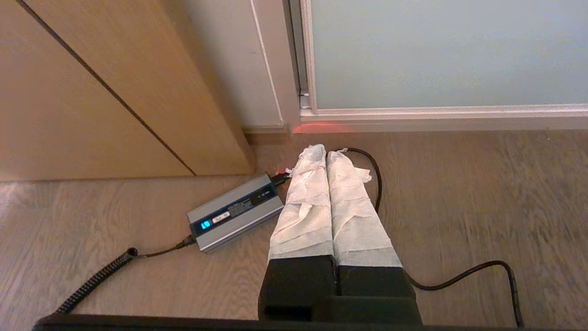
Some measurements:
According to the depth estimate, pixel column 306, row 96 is 79.6 cm from the camera.
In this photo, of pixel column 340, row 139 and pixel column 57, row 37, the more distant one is pixel column 340, row 139.
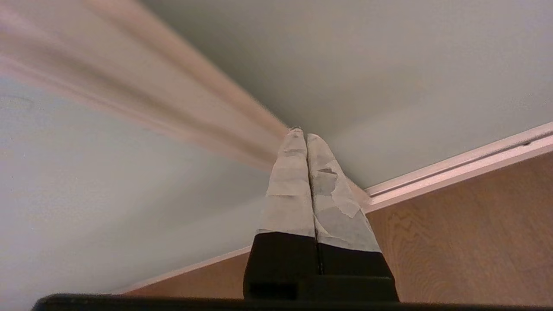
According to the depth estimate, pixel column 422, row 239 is 72.8 cm from the camera.
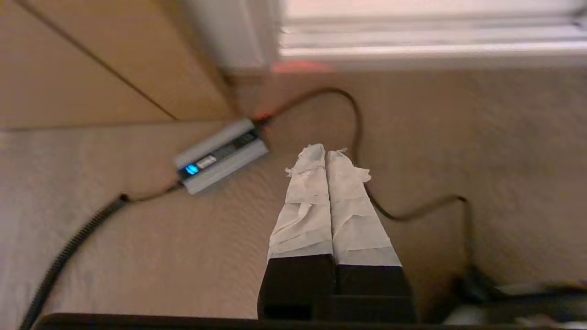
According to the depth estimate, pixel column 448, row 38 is 74.9 cm from the camera.
